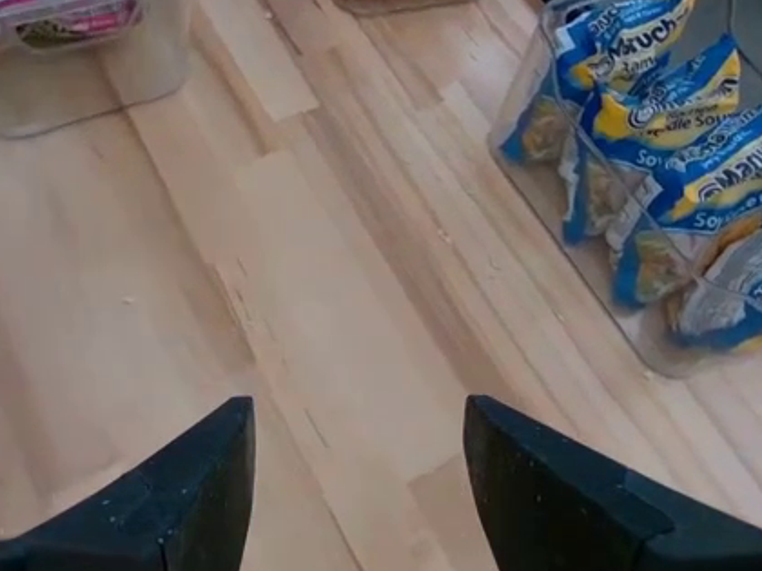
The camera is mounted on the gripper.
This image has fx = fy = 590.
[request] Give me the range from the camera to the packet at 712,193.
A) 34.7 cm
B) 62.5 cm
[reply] A
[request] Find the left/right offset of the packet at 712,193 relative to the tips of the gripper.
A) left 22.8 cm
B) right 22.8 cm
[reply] B
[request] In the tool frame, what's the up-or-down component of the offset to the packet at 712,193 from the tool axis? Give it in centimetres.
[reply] up 0.4 cm
